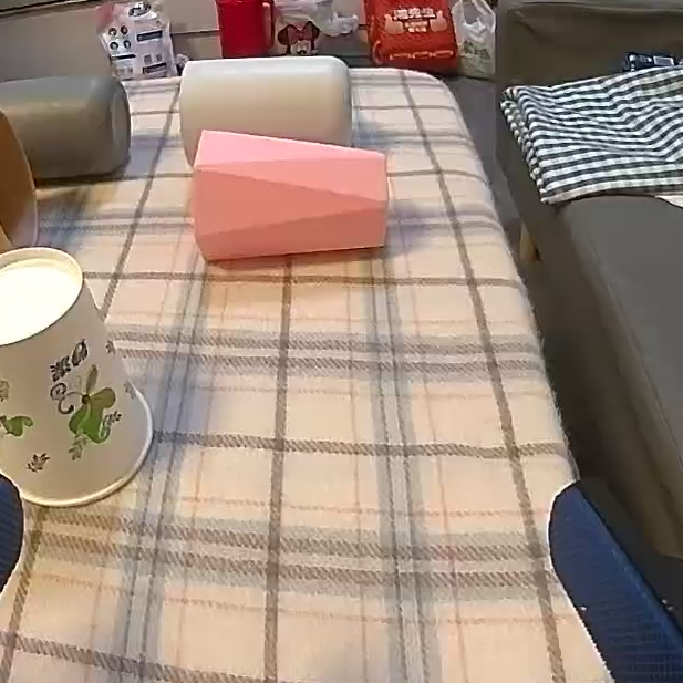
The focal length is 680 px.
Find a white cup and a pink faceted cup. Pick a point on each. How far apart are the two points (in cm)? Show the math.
White cup: pixel (267, 105), depth: about 39.7 cm
Pink faceted cup: pixel (290, 193), depth: about 33.2 cm
Difference in the image plane: about 6.4 cm
Depth difference = 39.7 - 33.2 = 6.5 cm
Distance = sqrt(difference in the image plane^2 + depth difference^2) = sqrt(6.4^2 + 6.5^2) = 9.1 cm
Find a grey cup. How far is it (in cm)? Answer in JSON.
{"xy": [55, 123], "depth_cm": 41.0}
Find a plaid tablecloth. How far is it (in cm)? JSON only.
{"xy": [290, 542], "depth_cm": 23.4}
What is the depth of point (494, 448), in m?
0.259
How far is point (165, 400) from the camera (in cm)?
29.3
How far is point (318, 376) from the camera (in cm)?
29.8
